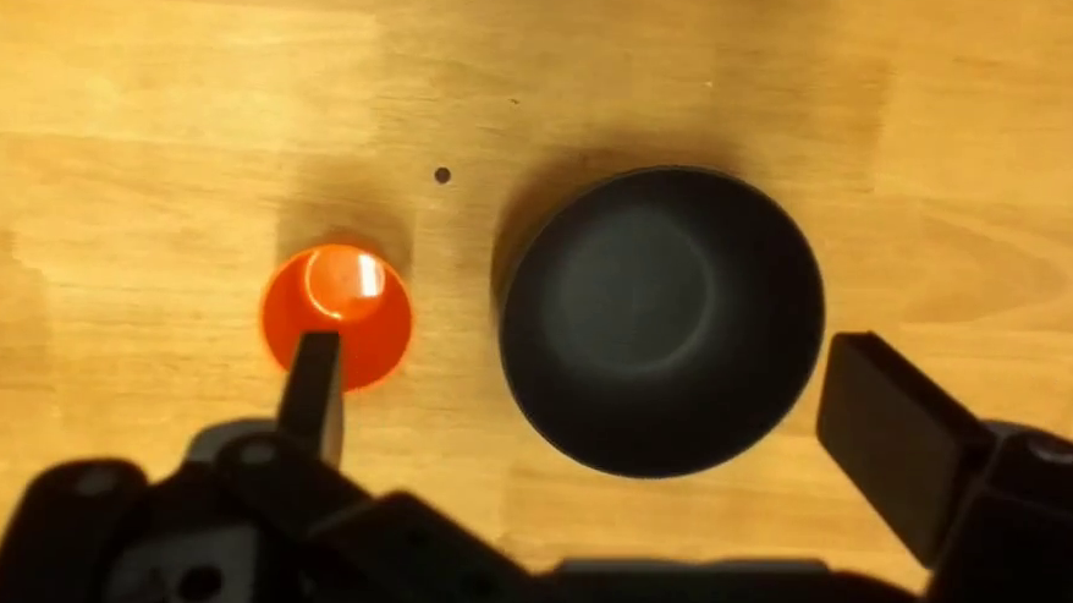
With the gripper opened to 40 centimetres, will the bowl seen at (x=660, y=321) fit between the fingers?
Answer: Yes.
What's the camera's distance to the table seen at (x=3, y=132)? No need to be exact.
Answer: 50 centimetres.
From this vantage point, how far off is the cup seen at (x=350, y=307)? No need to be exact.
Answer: 53 centimetres.
